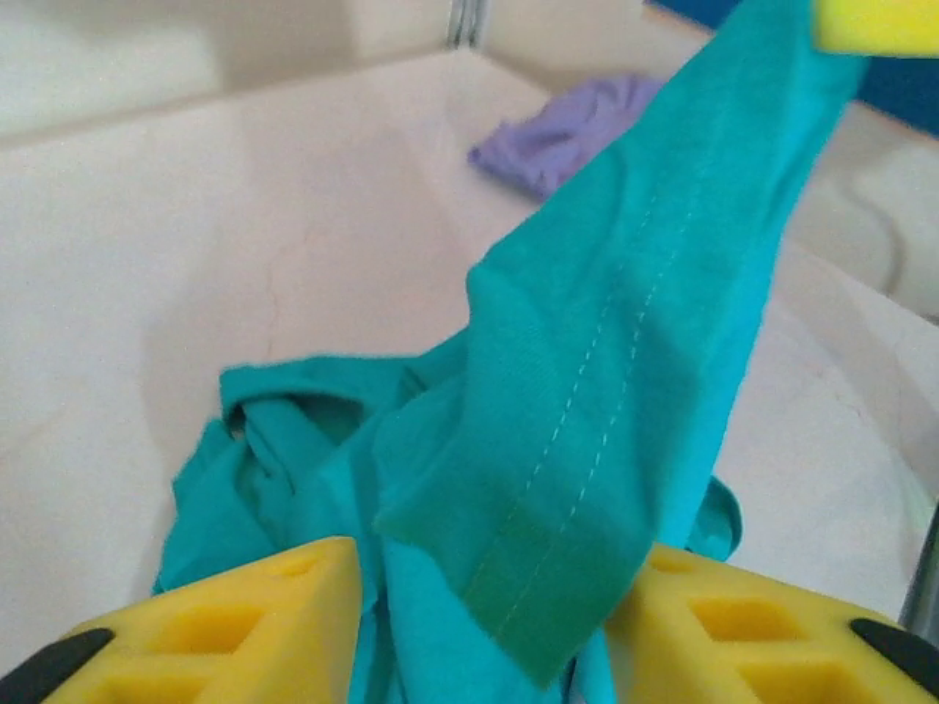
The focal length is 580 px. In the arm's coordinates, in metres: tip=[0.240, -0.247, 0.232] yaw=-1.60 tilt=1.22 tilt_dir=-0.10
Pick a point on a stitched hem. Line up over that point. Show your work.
Stitched hem: at (616, 398)
Spot straight below the gripper: (479, 565)
Offset right in the image ≈ 0.012 m
Offset up in the image ≈ 0.009 m
Image right, in the arm's axes = (cos(yaw), sin(yaw)) = (cos(-1.60), sin(-1.60)) = (-0.029, -1.000)
Image up, in the arm's axes = (-sin(yaw), cos(yaw)) = (1.000, -0.029)
Move = offset right × image right + offset up × image up = 0.012 × (-0.029, -1.000) + 0.009 × (1.000, -0.029) = (0.009, -0.012) m
Target = tip + move = (0.240, -0.247) + (0.009, -0.012) = (0.249, -0.259) m
Length of the move = √(0.009² + (-0.012)²) = 0.015 m
Lined up to begin with (within 0.02 m)? 0.015 < 0.02, so yes
